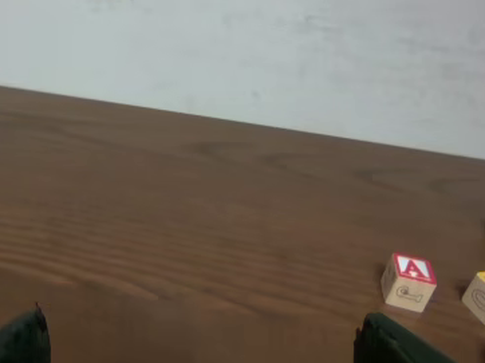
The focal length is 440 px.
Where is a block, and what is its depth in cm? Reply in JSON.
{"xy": [411, 281], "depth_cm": 32.5}
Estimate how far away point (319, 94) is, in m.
0.578
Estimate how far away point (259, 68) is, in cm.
56.9
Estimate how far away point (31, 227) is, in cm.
37.0
